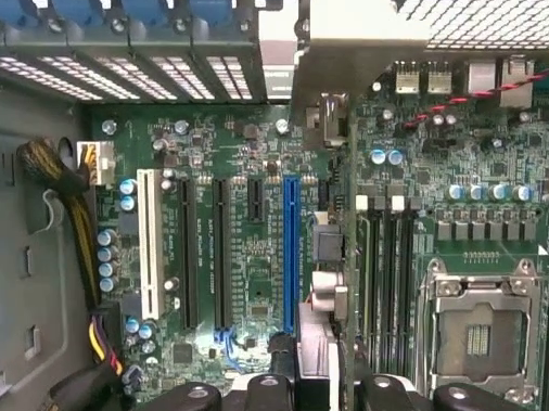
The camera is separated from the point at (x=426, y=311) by 25.2 centimetres.
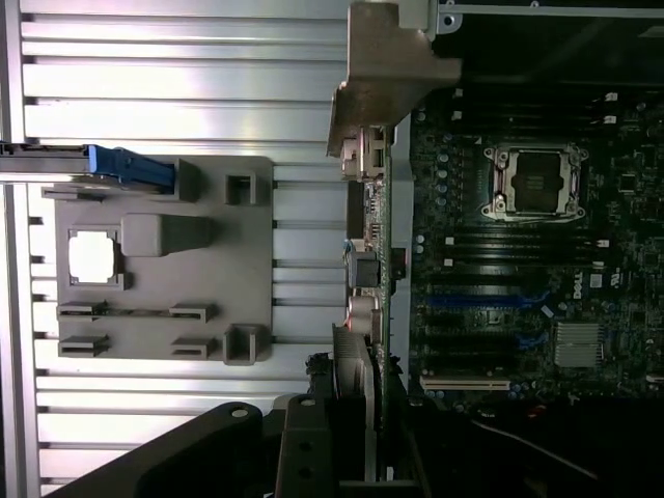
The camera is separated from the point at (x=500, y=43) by 28.6 centimetres.
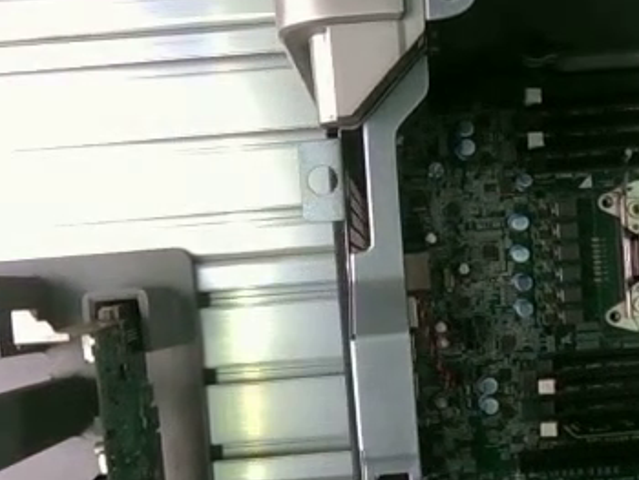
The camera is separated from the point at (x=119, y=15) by 38.7 centimetres.
